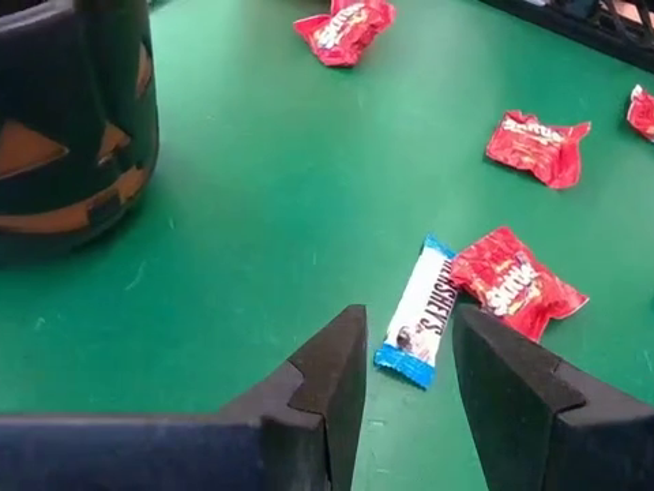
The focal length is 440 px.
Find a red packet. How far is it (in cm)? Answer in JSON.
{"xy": [515, 287], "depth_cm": 26.6}
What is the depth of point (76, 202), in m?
0.20
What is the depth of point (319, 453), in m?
0.05
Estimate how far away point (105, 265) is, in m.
0.24
